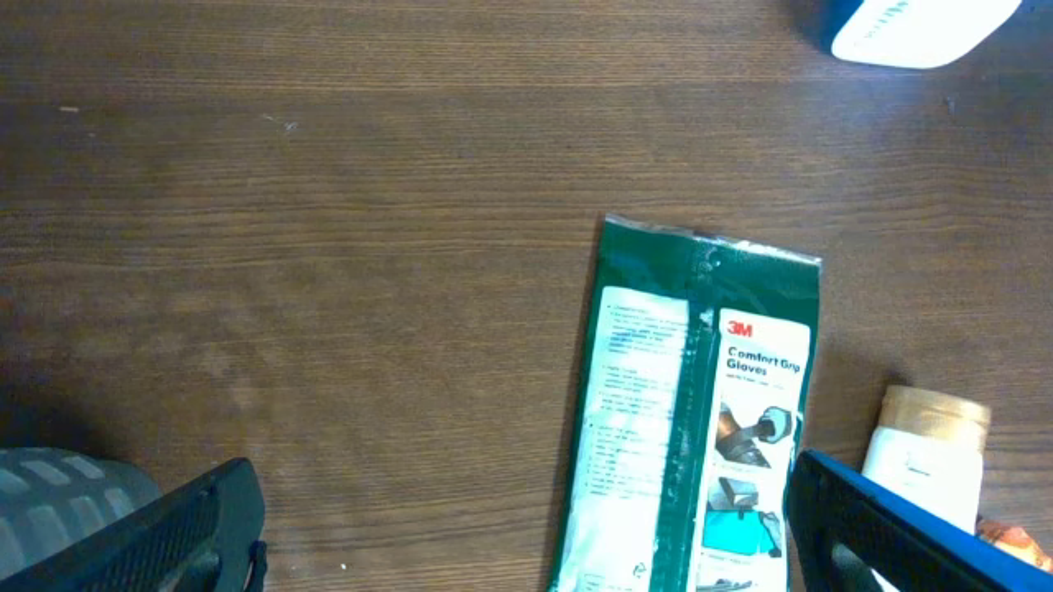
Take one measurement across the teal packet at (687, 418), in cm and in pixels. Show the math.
Real span ≈ 13.3 cm
Opposite edges: (577, 403), (801, 434)
Span in the image = √((801 − 577)² + (434 − 403)²) = 226 px
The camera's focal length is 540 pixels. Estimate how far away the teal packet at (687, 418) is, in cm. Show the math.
Distance from the camera = focal length × real span / span in the image = 540 × 13.3 / 226 = 31.8 cm
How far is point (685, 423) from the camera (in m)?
0.30
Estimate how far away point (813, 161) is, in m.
0.35
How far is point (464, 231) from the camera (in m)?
0.32
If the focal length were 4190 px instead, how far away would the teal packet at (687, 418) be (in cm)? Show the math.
Distance from the camera = focal length × real span / span in the image = 4190 × 13.3 / 226 = 246.6 cm
